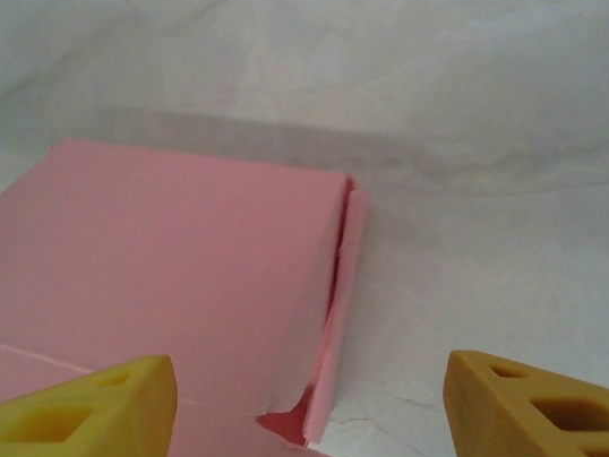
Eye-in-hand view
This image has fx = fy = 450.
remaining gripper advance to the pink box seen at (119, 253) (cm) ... 7
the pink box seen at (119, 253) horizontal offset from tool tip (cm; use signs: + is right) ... -7
